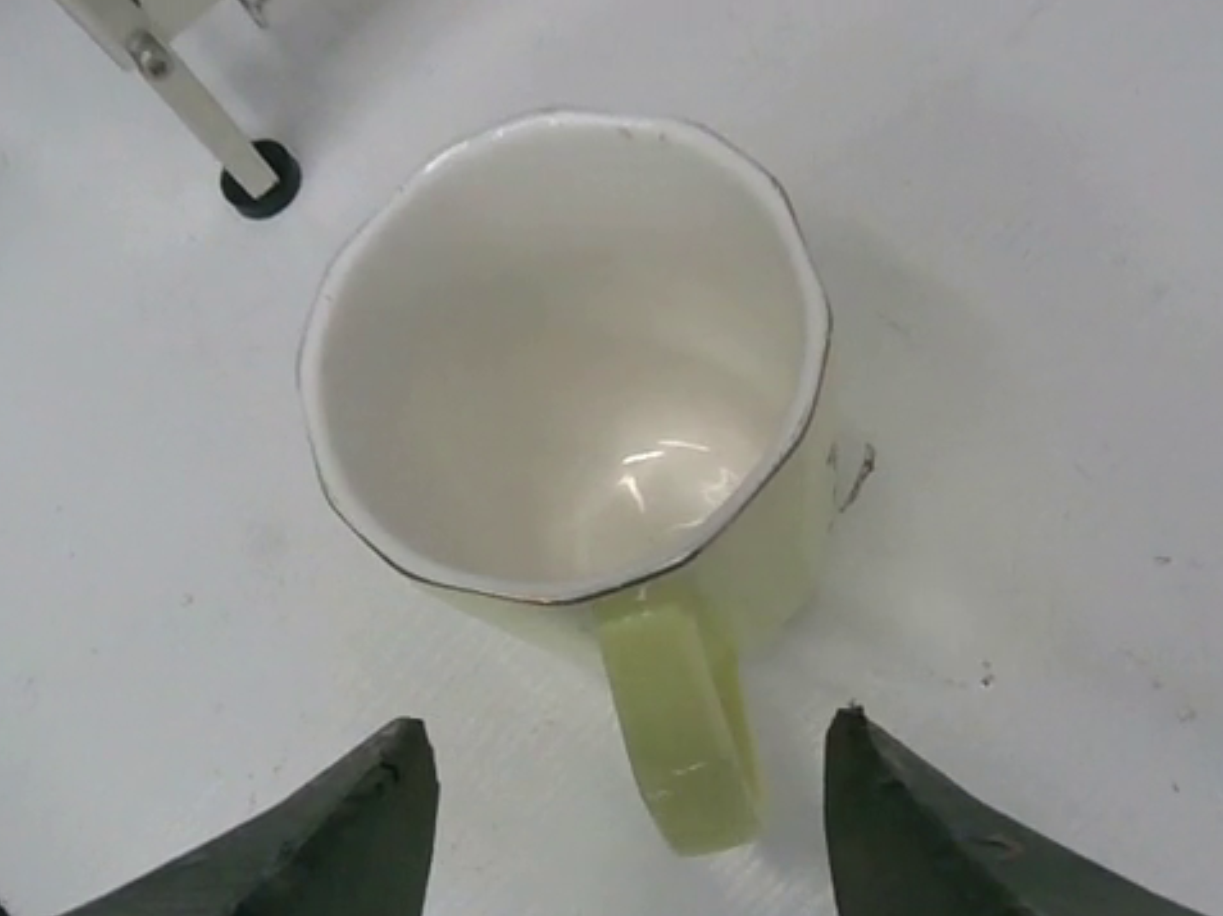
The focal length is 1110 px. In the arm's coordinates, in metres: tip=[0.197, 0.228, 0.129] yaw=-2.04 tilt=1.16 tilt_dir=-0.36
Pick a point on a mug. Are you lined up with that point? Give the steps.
Mug: pixel (570, 319)
Spot straight below the gripper: (650, 749)
Offset right in the picture: about -0.023 m
Offset up in the picture: about 0.090 m
Picture right, in the arm's axes = (cos(yaw), sin(yaw)) = (cos(-2.04), sin(-2.04)) = (-0.452, -0.892)
Picture up, in the arm's axes = (-sin(yaw), cos(yaw)) = (0.892, -0.452)
Move = offset right * picture right + offset up * picture up = -0.023 * (-0.452, -0.892) + 0.090 * (0.892, -0.452) = (0.091, -0.020) m
Target = tip + move = (0.197, 0.228) + (0.091, -0.020) = (0.288, 0.208) m
Distance to move = sqrt(0.091^2 + (-0.020)^2) = 0.093 m
Lined up (within 0.02 m)? 0.093 >= 0.02, so no
